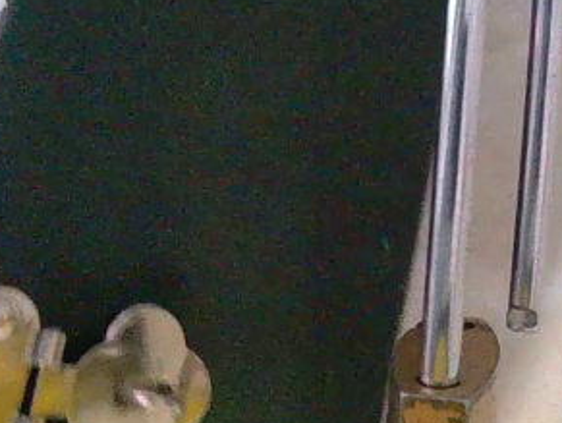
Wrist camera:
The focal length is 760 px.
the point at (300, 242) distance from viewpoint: 0.121 meters.
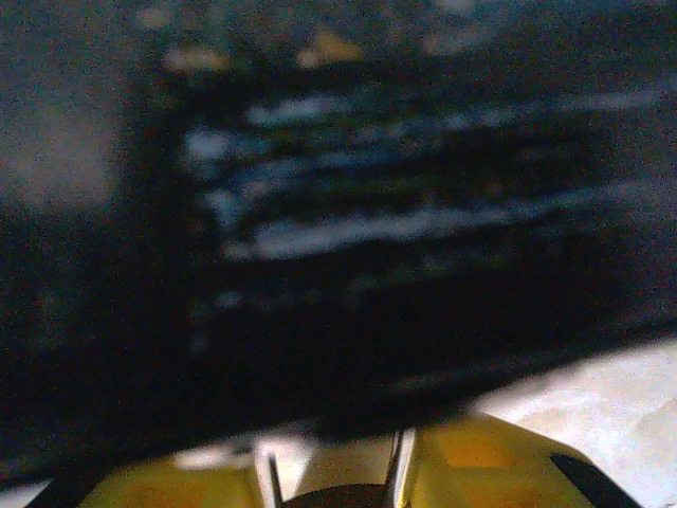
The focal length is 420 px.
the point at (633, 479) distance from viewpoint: 0.105 meters.
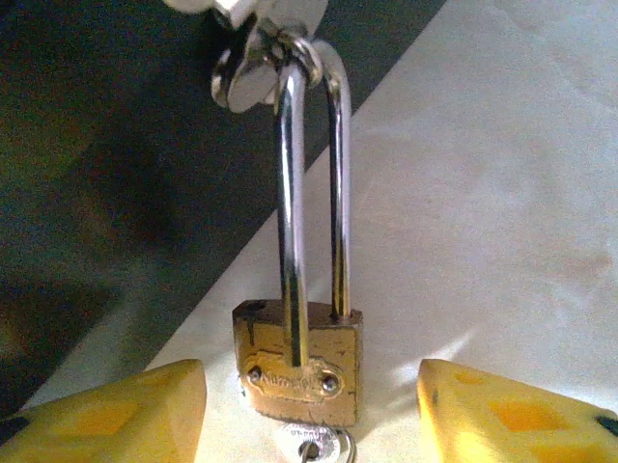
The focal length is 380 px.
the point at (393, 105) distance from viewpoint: 0.114 meters.
